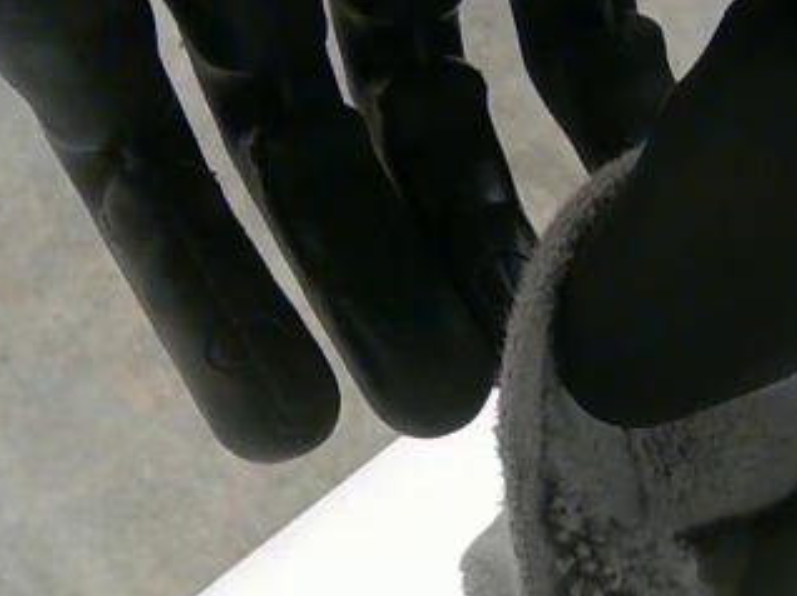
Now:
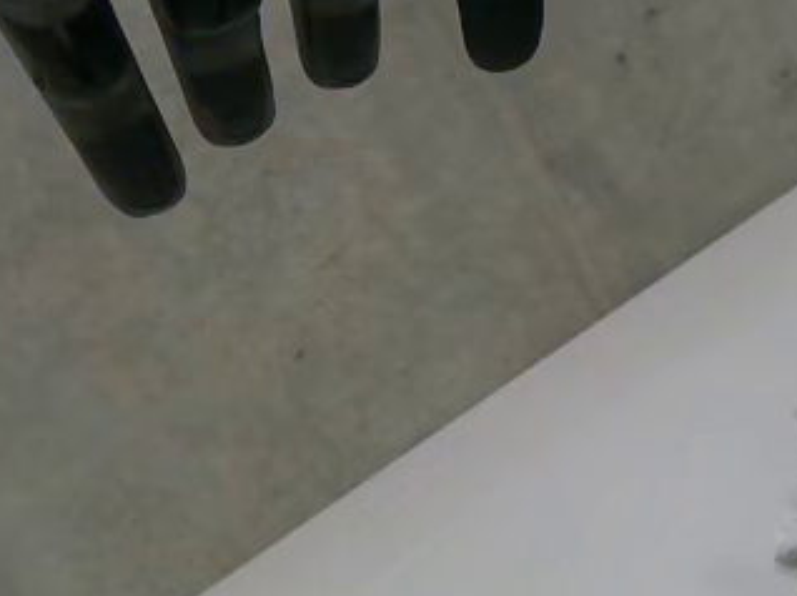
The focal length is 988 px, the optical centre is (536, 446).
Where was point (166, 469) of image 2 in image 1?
[181, 466]
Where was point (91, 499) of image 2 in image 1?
[116, 496]
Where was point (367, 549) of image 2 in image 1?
[362, 528]
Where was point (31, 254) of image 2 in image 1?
[47, 279]
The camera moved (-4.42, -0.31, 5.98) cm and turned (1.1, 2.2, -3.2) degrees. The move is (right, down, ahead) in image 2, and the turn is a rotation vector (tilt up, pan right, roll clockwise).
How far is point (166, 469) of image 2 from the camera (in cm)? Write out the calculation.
Match in image 1: (181, 466)
Lens distortion: small
With the camera's turn undone = (181, 466) rotated by (-1.1, -2.2, 3.2) degrees = (136, 464)
Disparity in x = 136 - 166 = -30 px
Pixels from centre = 136 - 536 = -400 px
Depth = (focal length × move right - pixels from centre × move ahead) / disparity = (988 × (-4.42) - (-400) × 5.98) / (-30) = (-4366.96 - (-2392)) / (-30) = -1974.96 / (-30) = 65.8 cm
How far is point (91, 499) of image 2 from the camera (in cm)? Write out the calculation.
Match in image 1: (116, 496)
Lens distortion: small
With the camera's turn undone = (116, 496) rotated by (-1.1, -2.2, 3.2) degrees = (67, 491)
Disparity in x = 67 - 91 = -24 px
Pixels from centre = 67 - 536 = -469 px
Depth = (focal length × move right - pixels from centre × move ahead) / disparity = (988 × (-4.42) - (-469) × 5.98) / (-24) = (-4366.96 - (-2804.62)) / (-24) = -1562.34 / (-24) = 65.1 cm
